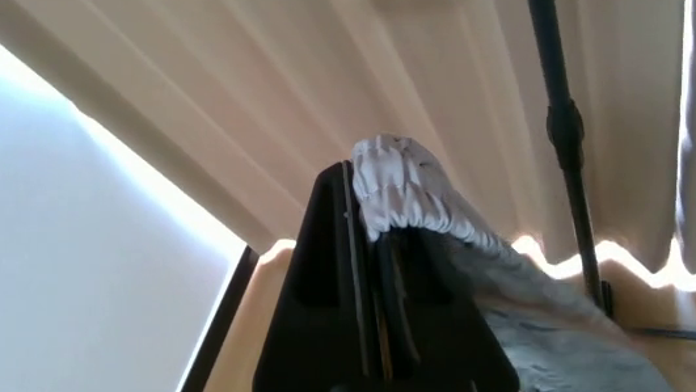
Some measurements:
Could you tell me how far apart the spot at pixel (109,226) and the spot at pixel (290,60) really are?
0.87 m.
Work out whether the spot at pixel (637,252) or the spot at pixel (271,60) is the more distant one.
The spot at pixel (637,252).
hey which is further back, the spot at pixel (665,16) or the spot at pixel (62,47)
The spot at pixel (62,47).
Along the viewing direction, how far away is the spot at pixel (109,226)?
1.34 m.
